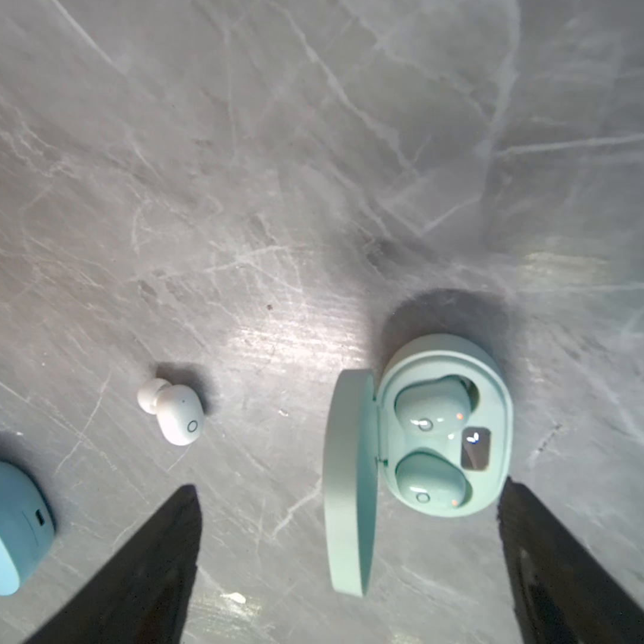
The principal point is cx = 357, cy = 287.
Starting at the gripper's fingertips, how far do you go along each camera axis (x right, y down, z forward) to get to the white earbud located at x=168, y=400? Answer in cm as x, y, z.
(-6.8, -0.9, 5.2)
